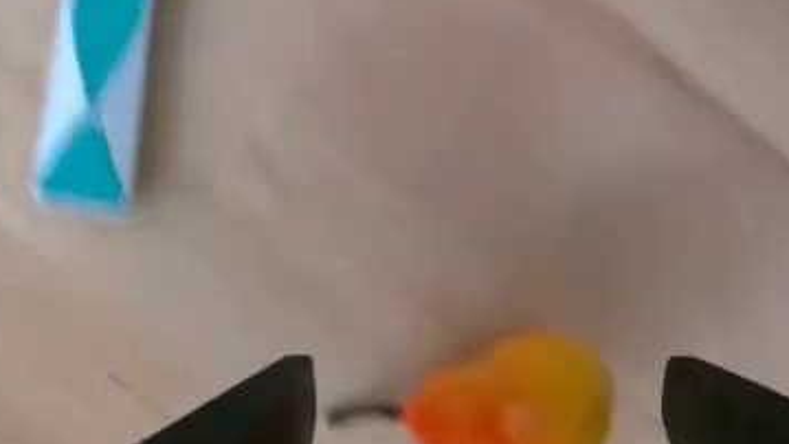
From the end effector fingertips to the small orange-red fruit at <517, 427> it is 0.2 in.
